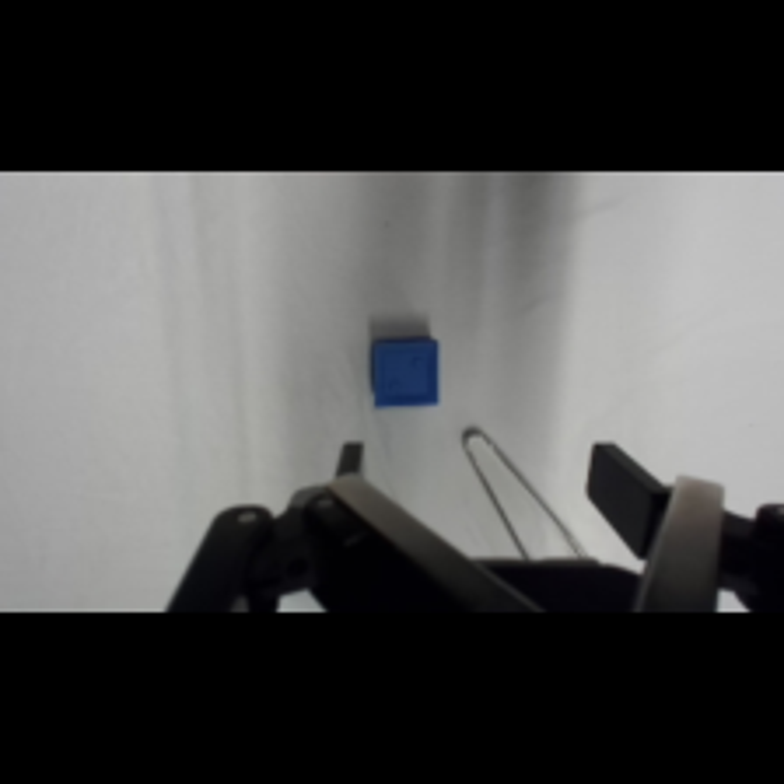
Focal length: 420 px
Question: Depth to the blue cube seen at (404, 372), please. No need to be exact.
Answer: Roughly 14in.

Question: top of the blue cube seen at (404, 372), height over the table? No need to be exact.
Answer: It reaches 2in.

